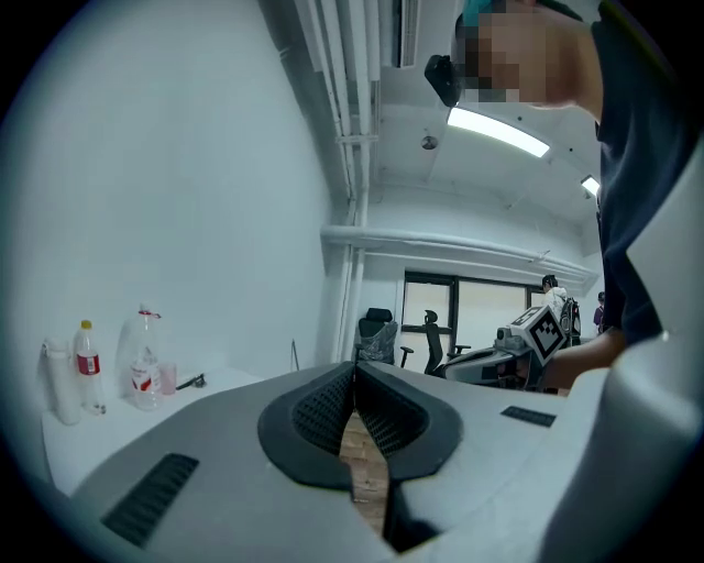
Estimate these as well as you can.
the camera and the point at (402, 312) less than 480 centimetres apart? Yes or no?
Yes
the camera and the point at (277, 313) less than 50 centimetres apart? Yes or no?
No
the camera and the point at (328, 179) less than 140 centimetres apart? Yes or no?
No
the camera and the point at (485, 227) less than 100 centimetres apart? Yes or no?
No
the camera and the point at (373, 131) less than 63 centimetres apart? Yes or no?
No
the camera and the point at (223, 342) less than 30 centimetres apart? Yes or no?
No
